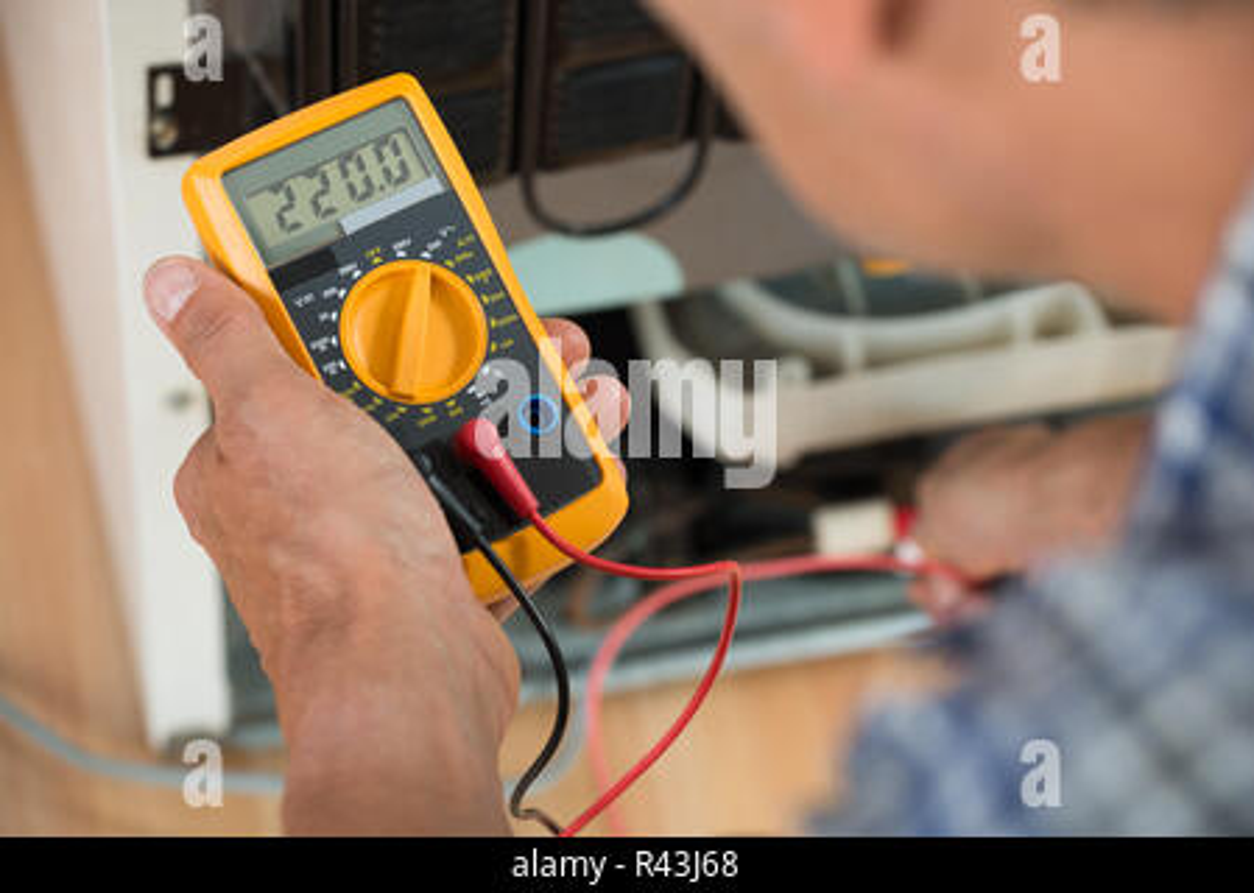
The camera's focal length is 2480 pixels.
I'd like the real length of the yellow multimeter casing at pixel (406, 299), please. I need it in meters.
0.144 m
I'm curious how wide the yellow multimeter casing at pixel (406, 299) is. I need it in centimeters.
6.3 cm
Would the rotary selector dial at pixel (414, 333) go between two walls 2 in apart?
yes
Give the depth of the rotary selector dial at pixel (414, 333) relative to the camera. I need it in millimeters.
671 mm
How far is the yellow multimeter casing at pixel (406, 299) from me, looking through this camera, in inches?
26.7 in
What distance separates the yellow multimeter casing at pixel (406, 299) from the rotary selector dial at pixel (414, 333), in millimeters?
12 mm
